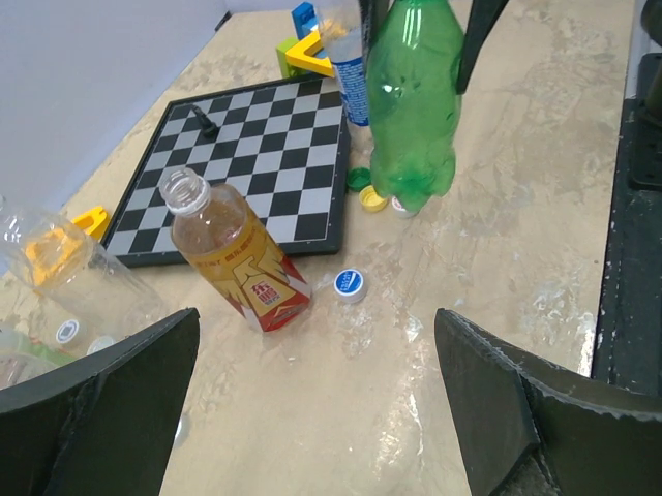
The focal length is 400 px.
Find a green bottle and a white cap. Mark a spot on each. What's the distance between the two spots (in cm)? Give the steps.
Green bottle: pixel (415, 54), depth ≈ 21.1 cm
White cap: pixel (350, 286), depth ≈ 38.4 cm
Difference across the image ≈ 14.1 cm
Depth difference = 38.4 - 21.1 = 17.3 cm
Straight-line distance = sqrt(difference across the image^2 + depth difference^2) = sqrt(14.1^2 + 17.3^2) = 22.3 cm
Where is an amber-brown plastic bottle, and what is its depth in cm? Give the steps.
Location: (221, 238)
Edge pixels: (198, 271), (261, 224)
Apparent size = sqrt((261 - 198)^2 + (271 - 224)^2) = 79 px
Actual size ≈ 5.9 cm
Depth = focal length * actual size / apparent size = 400 * 5.9 / 79 = 29.9 cm
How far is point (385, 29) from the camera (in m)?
0.216
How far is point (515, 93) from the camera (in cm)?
49.2
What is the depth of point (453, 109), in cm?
23.7
